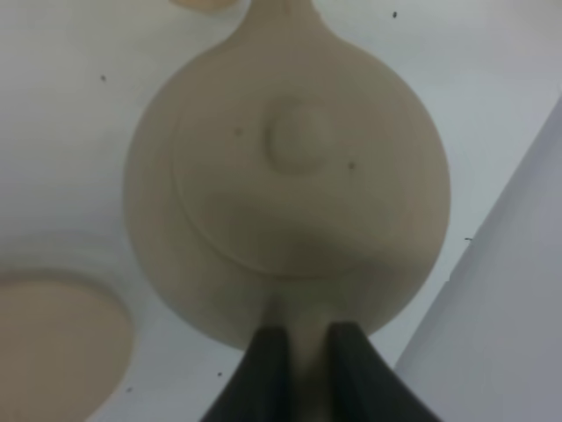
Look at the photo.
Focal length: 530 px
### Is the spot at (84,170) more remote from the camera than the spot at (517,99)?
no

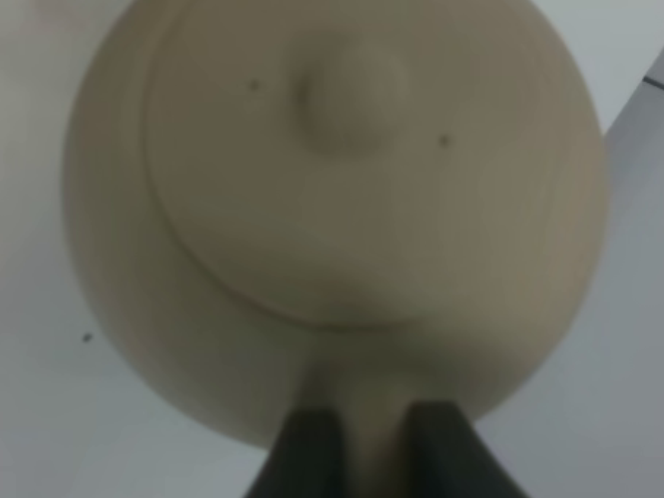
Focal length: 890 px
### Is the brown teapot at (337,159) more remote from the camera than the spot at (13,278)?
no

